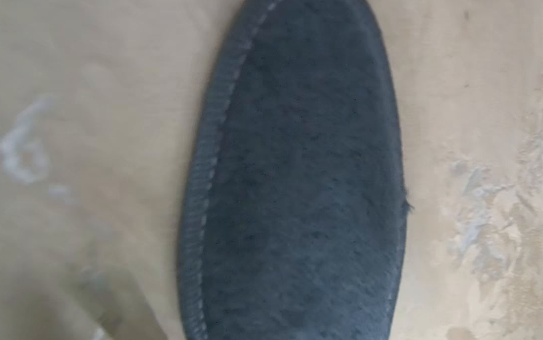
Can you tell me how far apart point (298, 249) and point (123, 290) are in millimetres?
44

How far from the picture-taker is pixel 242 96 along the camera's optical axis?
3.19 inches

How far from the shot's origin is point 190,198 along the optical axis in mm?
81

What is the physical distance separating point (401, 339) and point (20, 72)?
0.459 ft

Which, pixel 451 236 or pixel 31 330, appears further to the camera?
pixel 451 236

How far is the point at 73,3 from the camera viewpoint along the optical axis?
70 millimetres

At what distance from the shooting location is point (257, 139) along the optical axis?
84 millimetres

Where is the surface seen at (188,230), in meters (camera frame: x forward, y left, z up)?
(0.082, 0.019, -0.014)

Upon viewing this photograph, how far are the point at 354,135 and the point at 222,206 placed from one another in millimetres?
42

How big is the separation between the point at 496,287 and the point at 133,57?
6.83 inches

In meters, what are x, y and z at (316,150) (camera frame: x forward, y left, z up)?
(0.090, -0.013, 0.005)

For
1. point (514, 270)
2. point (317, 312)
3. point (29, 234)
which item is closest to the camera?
point (29, 234)

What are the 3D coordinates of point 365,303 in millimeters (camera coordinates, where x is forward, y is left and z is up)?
(107, -32, -42)

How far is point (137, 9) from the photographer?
7.4 centimetres

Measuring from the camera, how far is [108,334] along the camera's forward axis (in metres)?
0.08

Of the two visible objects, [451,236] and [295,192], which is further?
[451,236]

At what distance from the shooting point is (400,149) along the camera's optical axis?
10.7 cm

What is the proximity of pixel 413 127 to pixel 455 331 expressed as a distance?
0.310ft

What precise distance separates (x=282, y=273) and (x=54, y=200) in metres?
0.06

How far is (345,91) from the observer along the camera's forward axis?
0.300 ft

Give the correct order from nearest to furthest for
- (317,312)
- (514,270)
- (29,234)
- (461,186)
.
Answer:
(29,234)
(317,312)
(461,186)
(514,270)

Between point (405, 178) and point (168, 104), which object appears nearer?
point (168, 104)

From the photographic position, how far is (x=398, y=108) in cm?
10.5
